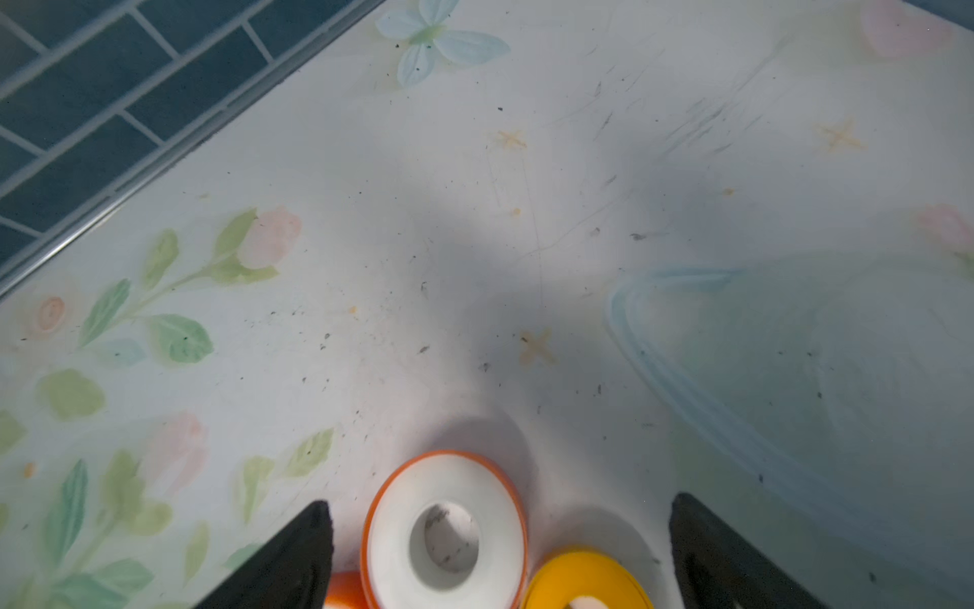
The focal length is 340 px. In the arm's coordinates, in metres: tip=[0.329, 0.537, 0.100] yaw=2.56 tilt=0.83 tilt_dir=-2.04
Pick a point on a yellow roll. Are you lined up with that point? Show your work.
Yellow roll: at (576, 574)
Where the gripper would land if it went straight down: (509, 489)
Error right in the image ≈ 0.028 m
Error up in the image ≈ -0.030 m
Image right, in the arm's axes = (cos(yaw), sin(yaw)) = (cos(2.56), sin(2.56)) = (-0.836, 0.549)
Image up, in the arm's axes = (-sin(yaw), cos(yaw)) = (-0.549, -0.836)
Move = error right × image right + error up × image up = 0.028 × (-0.836, 0.549) + (-0.030) × (-0.549, -0.836) = (-0.007, 0.040) m
Target = tip + move = (0.329, 0.537) + (-0.007, 0.040) = (0.322, 0.577) m
Distance to move = √((-0.007)² + 0.040²) = 0.041 m
Lined up (within 0.02 m)? 0.041 ≥ 0.02, so no
